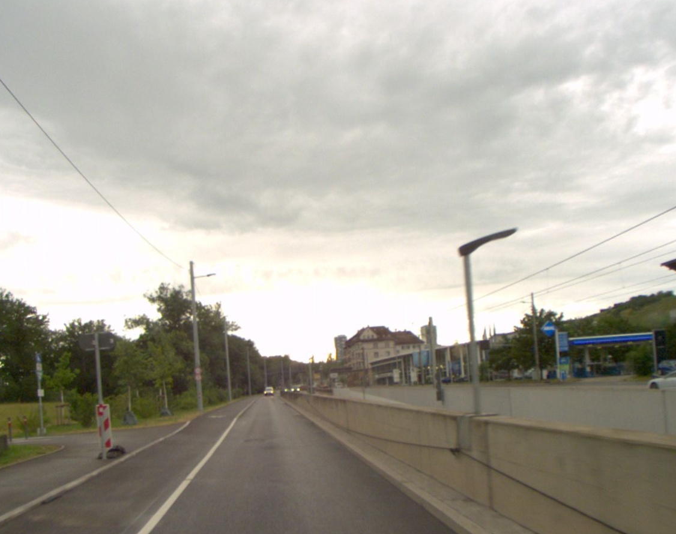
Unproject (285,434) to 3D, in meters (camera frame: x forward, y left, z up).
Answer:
(17.92, 1.88, -5.69)

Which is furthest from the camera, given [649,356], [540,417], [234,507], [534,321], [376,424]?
[534,321]

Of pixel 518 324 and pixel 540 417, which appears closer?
pixel 540 417

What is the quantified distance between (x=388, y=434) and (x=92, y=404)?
64.7 ft

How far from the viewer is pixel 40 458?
12.4m

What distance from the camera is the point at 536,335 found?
76.9 metres

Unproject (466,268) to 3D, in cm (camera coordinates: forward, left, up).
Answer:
(685, -144, -7)

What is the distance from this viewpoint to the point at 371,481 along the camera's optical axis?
884cm

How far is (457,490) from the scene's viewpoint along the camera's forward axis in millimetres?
6617

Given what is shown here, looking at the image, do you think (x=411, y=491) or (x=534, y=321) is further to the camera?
(x=534, y=321)

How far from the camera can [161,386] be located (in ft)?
138

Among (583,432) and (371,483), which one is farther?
(583,432)

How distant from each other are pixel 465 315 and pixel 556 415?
18.7 metres

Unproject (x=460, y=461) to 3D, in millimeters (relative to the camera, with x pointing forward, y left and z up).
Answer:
(6515, -1447, -2349)

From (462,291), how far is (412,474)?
3.57m

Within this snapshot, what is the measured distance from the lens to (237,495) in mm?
7833

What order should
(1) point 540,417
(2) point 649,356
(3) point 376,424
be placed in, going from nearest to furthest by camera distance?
(3) point 376,424 → (1) point 540,417 → (2) point 649,356

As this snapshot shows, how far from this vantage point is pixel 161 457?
12580mm

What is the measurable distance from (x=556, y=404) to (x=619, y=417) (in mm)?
4008

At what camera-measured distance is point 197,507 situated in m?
7.04

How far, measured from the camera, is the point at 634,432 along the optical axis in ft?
59.7

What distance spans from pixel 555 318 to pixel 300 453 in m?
71.7

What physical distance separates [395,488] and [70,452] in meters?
10.3
